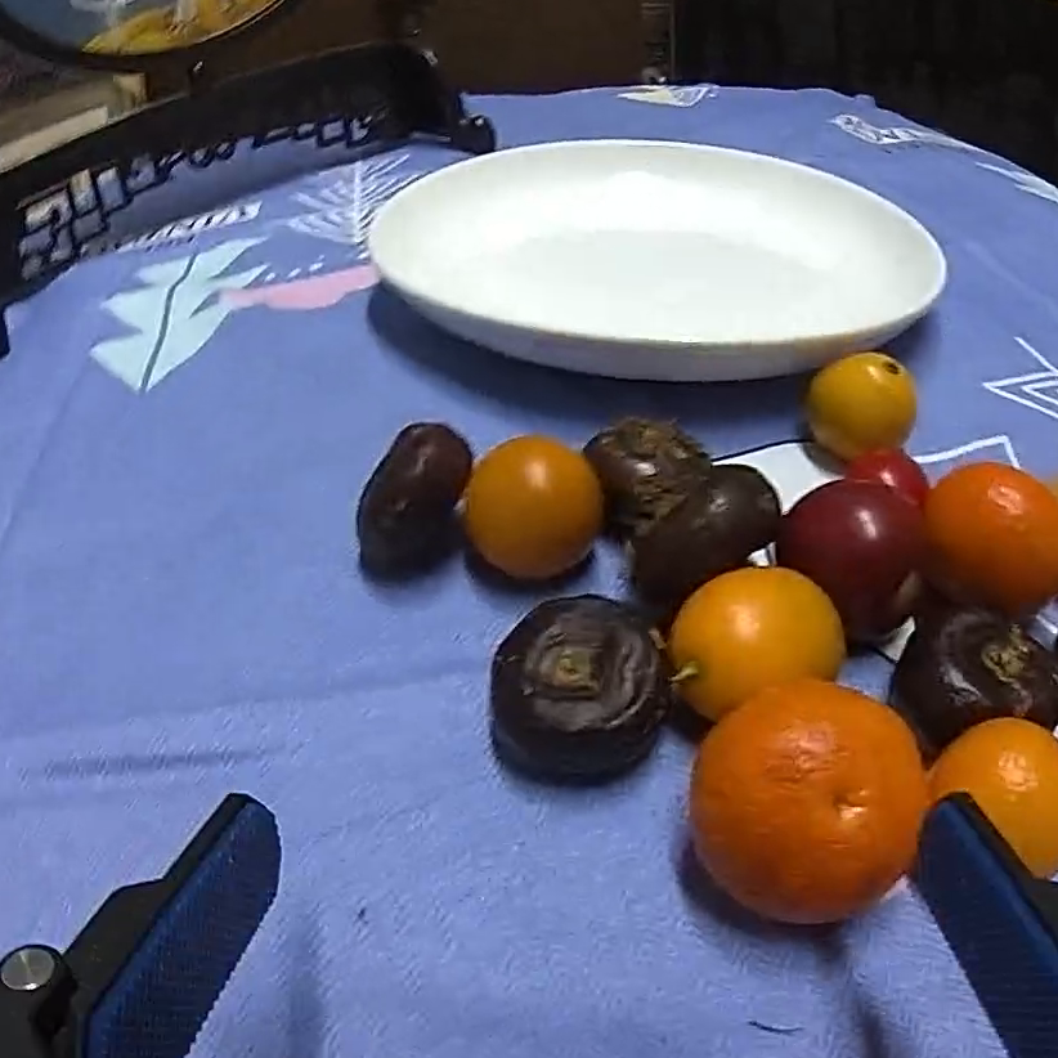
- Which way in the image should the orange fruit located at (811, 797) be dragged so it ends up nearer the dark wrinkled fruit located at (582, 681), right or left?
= left
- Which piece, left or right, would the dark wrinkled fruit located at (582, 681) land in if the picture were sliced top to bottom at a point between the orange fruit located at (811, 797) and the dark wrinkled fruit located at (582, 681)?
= left
